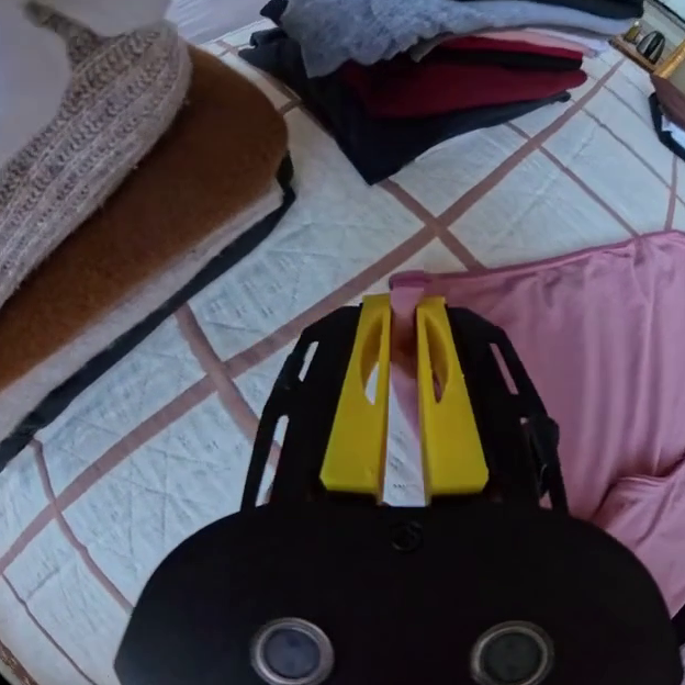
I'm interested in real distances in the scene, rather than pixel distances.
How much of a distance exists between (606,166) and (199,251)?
0.415 metres

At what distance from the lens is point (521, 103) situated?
0.209m

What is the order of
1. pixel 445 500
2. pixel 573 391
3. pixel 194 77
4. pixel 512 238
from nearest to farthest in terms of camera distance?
pixel 445 500 → pixel 194 77 → pixel 573 391 → pixel 512 238

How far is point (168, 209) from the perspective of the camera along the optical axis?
128 millimetres

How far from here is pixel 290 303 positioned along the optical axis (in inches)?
7.54

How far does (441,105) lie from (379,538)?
0.261 metres

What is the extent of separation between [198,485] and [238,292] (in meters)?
0.121

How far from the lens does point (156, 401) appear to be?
0.177m

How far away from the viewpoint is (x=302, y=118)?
23.3cm

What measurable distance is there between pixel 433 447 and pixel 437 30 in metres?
0.182

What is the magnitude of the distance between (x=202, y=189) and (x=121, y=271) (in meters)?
0.057

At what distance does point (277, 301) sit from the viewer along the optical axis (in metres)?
0.192

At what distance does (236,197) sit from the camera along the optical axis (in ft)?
0.501

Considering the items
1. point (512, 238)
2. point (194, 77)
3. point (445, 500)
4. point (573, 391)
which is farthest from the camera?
point (512, 238)

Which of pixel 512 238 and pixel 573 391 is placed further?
pixel 512 238

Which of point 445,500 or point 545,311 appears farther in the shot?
point 545,311

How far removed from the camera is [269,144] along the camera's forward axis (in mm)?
137

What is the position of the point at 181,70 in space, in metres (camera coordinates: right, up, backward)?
(-0.068, 0.099, -0.080)

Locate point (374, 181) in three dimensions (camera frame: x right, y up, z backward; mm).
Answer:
(22, 122, -214)

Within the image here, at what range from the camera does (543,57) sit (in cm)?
15.7

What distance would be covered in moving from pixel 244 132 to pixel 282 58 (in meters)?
0.205

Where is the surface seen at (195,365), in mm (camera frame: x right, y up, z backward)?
(-91, -15, -182)

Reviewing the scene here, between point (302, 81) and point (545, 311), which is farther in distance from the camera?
point (302, 81)
